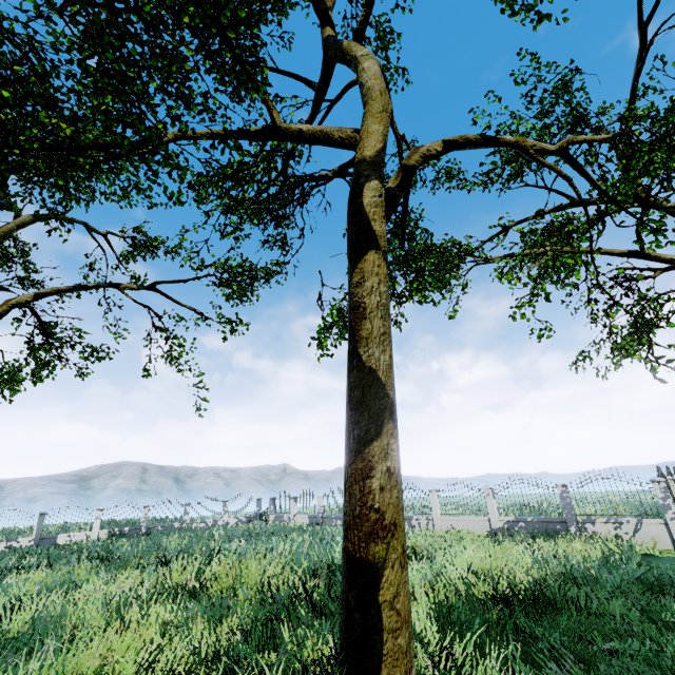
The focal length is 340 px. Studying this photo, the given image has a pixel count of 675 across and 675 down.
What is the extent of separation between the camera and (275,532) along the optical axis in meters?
23.0

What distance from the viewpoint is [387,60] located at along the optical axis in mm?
14578

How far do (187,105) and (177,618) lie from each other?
35.8 feet

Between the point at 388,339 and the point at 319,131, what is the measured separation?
6.10 meters

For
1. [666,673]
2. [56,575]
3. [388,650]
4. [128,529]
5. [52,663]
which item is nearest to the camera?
[388,650]

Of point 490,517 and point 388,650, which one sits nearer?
point 388,650

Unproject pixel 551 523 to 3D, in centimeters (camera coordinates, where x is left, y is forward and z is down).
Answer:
(-923, 1459, 805)

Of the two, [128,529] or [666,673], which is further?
[128,529]

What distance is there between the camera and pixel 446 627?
6219 millimetres

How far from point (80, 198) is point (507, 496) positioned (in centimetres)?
7630

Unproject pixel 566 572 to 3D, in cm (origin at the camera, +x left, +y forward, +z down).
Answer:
(-569, 837, 582)

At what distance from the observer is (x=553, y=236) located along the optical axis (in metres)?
11.4

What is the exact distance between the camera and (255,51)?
1444 centimetres

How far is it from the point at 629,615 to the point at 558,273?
10.0 meters

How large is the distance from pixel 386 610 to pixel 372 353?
3229 millimetres

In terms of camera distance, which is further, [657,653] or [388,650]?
[657,653]

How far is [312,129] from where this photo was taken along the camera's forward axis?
8.58 meters

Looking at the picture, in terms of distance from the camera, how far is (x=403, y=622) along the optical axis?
413 cm

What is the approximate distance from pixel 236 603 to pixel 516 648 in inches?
206

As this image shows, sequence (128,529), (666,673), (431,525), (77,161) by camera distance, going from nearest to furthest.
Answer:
1. (666,673)
2. (77,161)
3. (431,525)
4. (128,529)

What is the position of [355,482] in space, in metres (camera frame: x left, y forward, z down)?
(-0.25, 4.63, 1.99)

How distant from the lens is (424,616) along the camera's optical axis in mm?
5992

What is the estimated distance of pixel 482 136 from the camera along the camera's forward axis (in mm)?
8992
